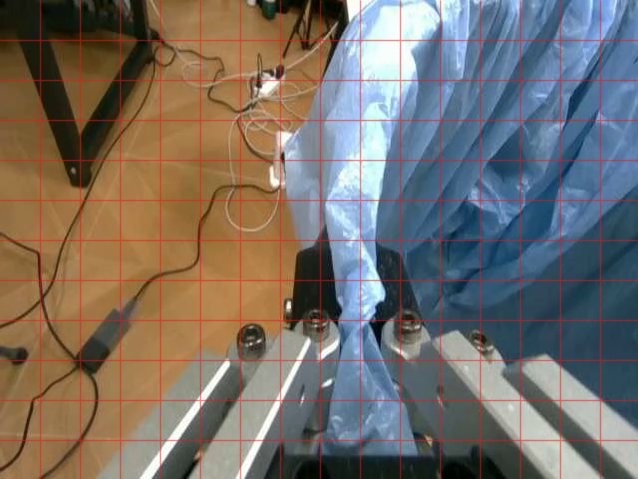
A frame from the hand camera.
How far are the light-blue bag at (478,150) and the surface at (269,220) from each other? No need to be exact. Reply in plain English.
The distance separating the light-blue bag at (478,150) and the surface at (269,220) is roughly 1.08 m.

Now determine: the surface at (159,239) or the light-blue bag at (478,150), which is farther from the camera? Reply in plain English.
Out of the surface at (159,239) and the light-blue bag at (478,150), the one further from the camera is the surface at (159,239).

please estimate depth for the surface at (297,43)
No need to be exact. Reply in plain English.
From the lens, the surface at (297,43) is about 1.98 m away.

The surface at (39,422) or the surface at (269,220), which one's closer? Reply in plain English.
Looking at the surface at (269,220) and the surface at (39,422), what sits nearer the lens is the surface at (39,422).

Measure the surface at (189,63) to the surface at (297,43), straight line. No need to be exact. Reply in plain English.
A straight line from the surface at (189,63) to the surface at (297,43) would be 0.67 m long.

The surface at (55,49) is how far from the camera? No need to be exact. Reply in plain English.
The surface at (55,49) has a depth from the camera of 1.47 m.

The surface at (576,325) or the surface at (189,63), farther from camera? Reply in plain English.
Of the surface at (576,325) and the surface at (189,63), the more remote from the camera is the surface at (189,63).

